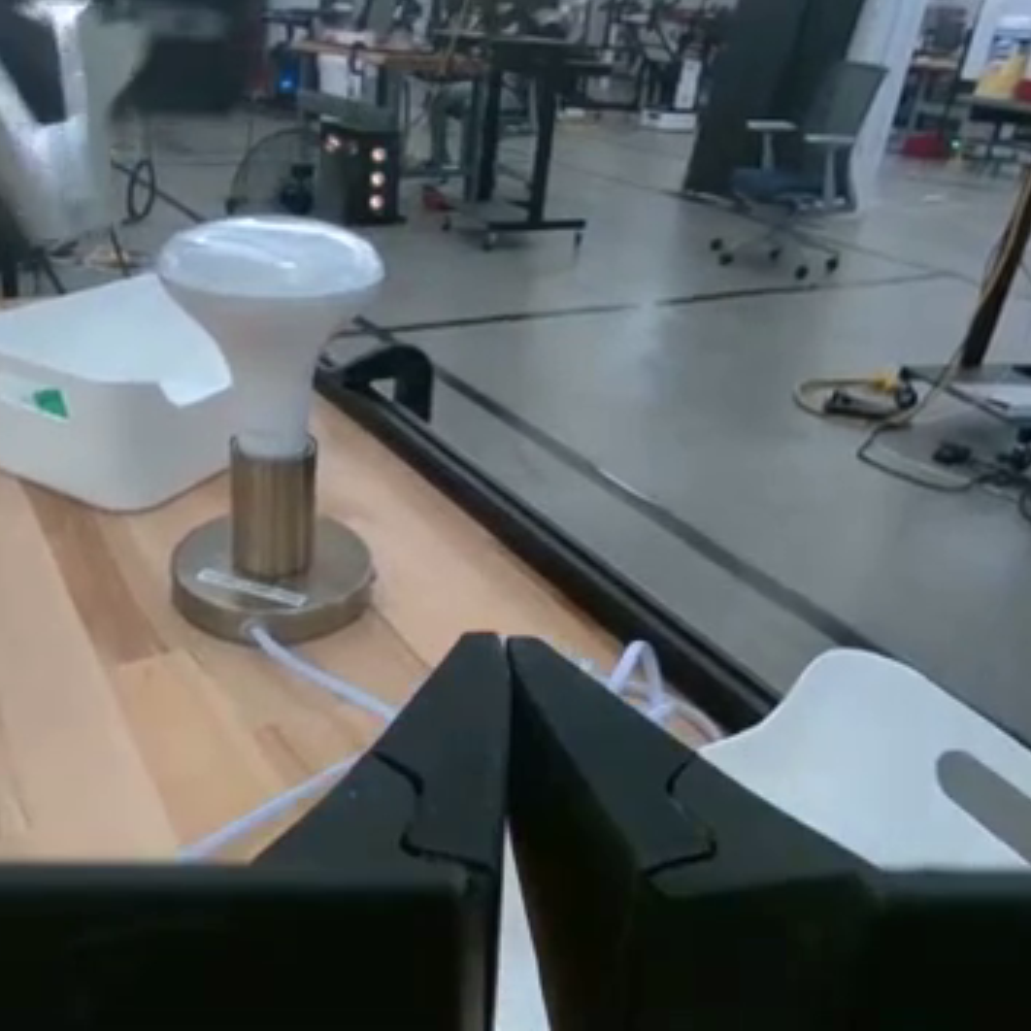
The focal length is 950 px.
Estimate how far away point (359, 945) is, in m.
0.034
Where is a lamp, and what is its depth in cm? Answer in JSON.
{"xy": [269, 275], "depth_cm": 37.1}
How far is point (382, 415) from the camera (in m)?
0.640
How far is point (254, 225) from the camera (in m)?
0.396
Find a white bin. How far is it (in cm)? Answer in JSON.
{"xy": [94, 348], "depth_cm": 60.8}
